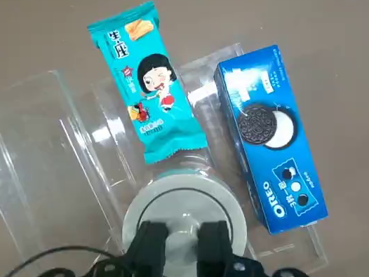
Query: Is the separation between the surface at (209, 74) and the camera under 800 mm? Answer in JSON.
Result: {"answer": true}
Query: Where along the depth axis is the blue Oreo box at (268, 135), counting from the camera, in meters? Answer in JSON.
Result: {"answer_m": 0.257}
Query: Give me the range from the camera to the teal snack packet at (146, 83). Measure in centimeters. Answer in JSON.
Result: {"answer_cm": 21.6}
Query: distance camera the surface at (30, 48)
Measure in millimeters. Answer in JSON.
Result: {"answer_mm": 342}
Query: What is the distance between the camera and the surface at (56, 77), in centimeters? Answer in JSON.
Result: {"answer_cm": 34.2}
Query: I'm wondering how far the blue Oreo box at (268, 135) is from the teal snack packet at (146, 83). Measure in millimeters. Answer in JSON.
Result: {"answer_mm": 124}
